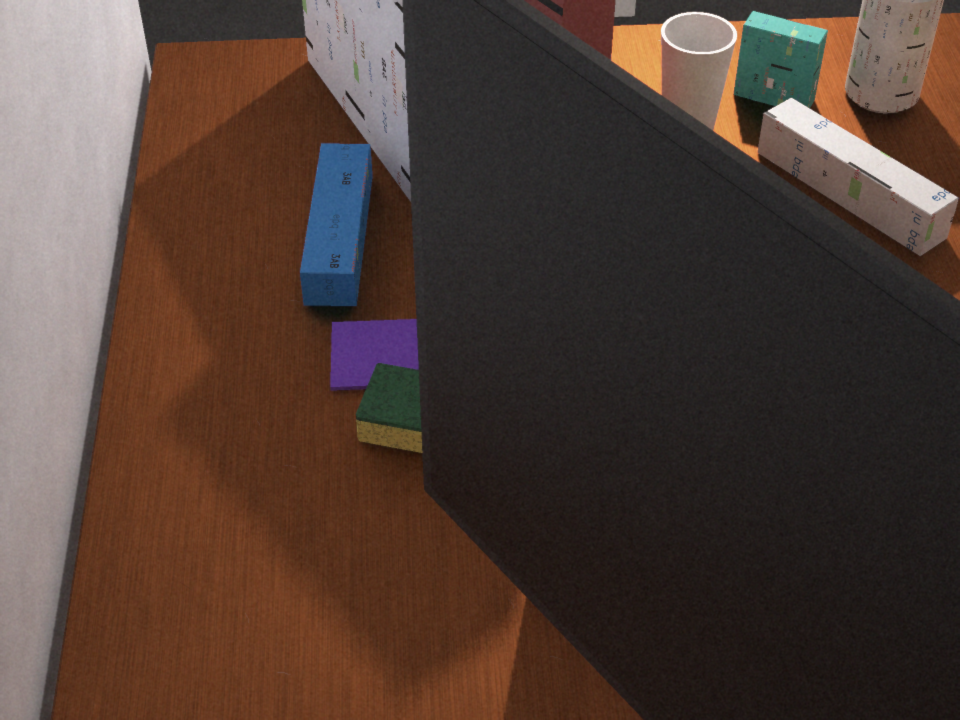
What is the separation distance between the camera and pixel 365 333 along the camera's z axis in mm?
1200

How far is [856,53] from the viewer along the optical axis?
1.392 meters

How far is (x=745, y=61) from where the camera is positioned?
4.609 ft

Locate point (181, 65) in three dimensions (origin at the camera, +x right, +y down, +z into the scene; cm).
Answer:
(-29.5, -29.1, 147.3)

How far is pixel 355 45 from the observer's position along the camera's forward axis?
132.3 cm

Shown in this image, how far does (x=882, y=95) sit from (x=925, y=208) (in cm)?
19.3

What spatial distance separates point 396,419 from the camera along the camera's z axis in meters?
1.099

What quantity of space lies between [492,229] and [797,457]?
0.635ft

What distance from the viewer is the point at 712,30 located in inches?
52.81

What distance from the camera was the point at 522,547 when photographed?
2.724 feet

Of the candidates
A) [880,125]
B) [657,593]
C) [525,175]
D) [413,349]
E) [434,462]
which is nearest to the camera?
[525,175]

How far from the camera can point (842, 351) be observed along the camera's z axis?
0.526 m

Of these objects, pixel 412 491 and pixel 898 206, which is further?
pixel 898 206

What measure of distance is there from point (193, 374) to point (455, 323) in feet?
1.493

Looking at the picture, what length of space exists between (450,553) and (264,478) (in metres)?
0.154

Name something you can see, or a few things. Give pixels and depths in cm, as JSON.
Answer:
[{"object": "cup", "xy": [696, 70], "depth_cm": 130.6}]

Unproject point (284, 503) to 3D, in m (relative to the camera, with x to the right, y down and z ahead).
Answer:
(-0.142, 0.104, 1.082)

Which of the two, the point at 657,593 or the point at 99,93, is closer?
the point at 657,593
